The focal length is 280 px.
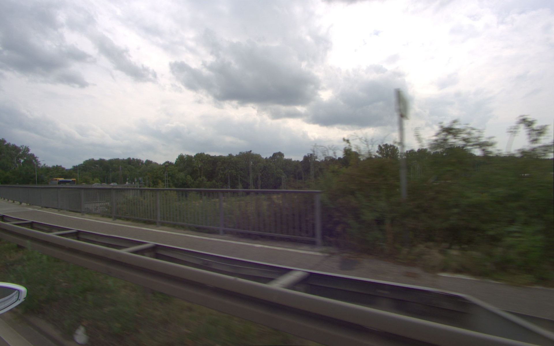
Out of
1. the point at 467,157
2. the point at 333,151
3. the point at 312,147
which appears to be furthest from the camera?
the point at 312,147

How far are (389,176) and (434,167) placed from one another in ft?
2.63

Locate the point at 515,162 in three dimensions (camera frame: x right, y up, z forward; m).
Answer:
(4.20, 0.27, 5.00)

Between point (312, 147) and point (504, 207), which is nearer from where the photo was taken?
point (504, 207)

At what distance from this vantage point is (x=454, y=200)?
4.29m

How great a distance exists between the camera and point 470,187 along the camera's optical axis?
4597 millimetres

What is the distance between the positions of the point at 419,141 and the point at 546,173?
73.9 inches

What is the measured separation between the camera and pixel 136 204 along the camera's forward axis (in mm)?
8182

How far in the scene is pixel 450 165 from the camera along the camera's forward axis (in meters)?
4.98

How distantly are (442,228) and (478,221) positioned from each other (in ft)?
1.97

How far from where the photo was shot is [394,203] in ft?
15.5

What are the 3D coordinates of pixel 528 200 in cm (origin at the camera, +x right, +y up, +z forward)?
(369, -32, 417)

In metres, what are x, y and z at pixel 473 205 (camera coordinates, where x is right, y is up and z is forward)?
(2.85, -0.38, 4.11)

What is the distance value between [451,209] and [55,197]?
14.3m

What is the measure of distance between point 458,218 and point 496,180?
36.1 inches

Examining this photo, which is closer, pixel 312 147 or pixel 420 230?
pixel 420 230

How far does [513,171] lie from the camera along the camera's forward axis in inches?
180

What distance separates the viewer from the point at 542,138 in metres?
4.95

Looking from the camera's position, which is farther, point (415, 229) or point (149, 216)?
point (149, 216)

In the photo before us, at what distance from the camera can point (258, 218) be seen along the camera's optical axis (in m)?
5.98

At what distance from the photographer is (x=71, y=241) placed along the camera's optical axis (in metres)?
4.36

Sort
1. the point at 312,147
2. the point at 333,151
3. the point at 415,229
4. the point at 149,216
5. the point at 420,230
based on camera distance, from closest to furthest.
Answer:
the point at 420,230, the point at 415,229, the point at 149,216, the point at 333,151, the point at 312,147

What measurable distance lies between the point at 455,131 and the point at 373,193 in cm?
184
